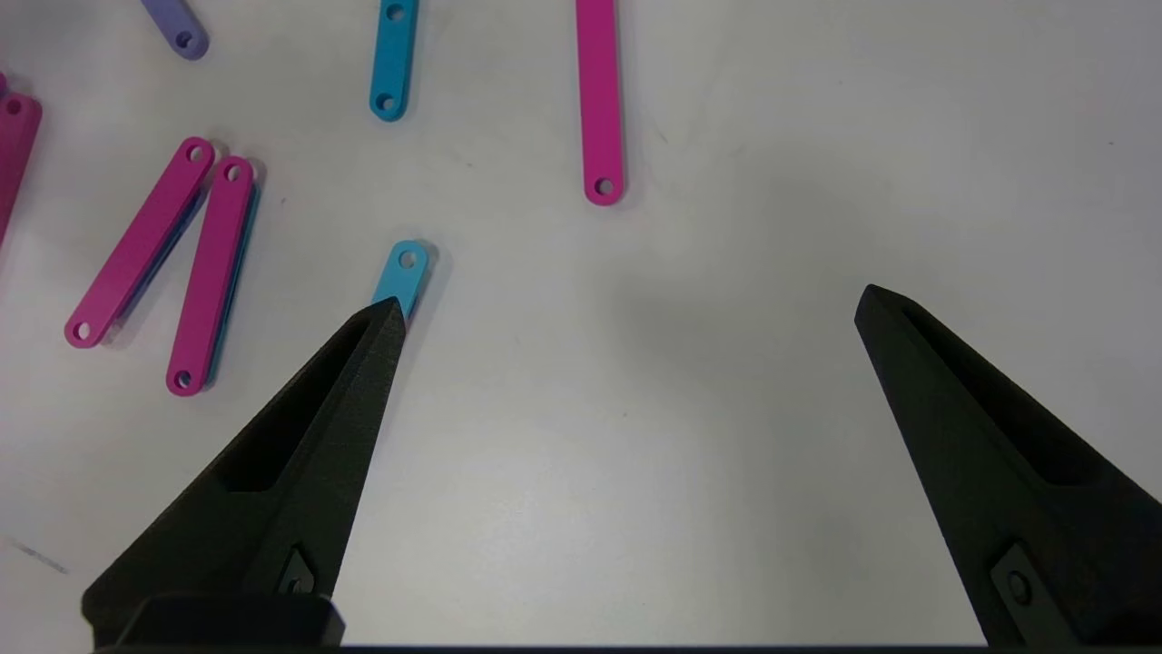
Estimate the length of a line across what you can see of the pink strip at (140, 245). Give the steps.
Physical size ≈ 12.9 cm
Edges: (76, 346), (207, 142)
Apparent size = sqrt((207 - 76)^2 + (346 - 142)^2) = 242 px
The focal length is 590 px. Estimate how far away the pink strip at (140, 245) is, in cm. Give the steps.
Depth = focal length * physical size / apparent size = 590 * 12.9 / 242 = 31.5 cm
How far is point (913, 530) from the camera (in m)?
0.283
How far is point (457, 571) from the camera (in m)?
0.297
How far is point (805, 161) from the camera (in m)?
0.305
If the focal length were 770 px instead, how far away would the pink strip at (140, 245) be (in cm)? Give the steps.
Depth = focal length * physical size / apparent size = 770 * 12.9 / 242 = 41.0 cm
